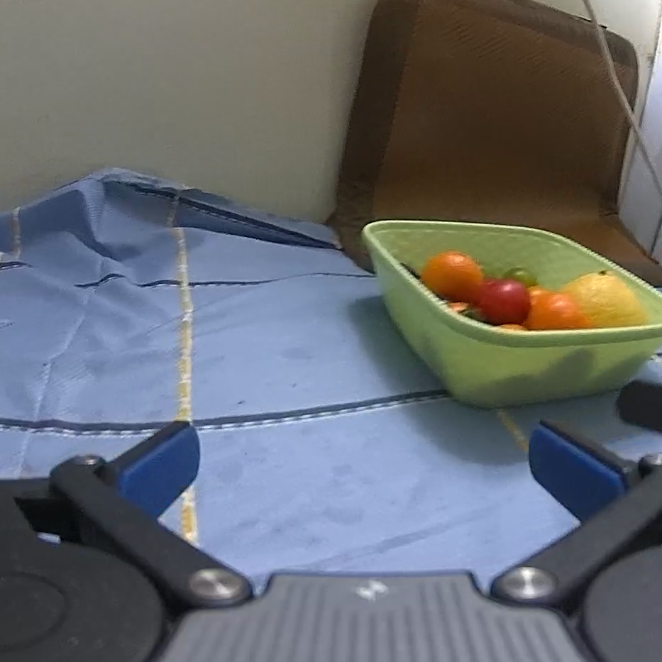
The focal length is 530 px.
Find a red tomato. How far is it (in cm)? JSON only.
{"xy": [501, 300], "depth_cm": 27.1}
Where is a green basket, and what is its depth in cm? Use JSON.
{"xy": [490, 367], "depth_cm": 24.5}
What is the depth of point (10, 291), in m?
0.296
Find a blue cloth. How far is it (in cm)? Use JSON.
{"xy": [340, 460], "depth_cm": 21.8}
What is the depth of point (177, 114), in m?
0.416
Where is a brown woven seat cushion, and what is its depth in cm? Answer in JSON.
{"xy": [486, 111], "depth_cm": 49.6}
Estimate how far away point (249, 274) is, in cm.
38.0
